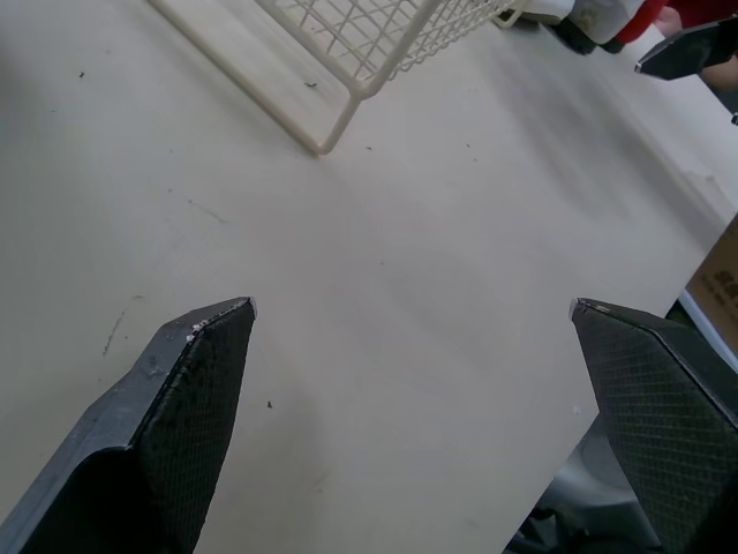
range to the point at (239, 513)	0.098 metres.
distance camera to the point at (54, 328)	0.099 metres.
closest between the point at (663, 59) and the point at (288, 67)	The point at (288, 67).
the point at (516, 67) z-depth	0.298 metres.
the point at (602, 230) depth from viewpoint	0.250 metres.
3D dist the point at (288, 67) to the point at (516, 67)	0.181 metres.
depth at the point at (217, 260)	0.125 metres.
Euclidean the point at (239, 513)–the point at (663, 59)	0.340 metres.
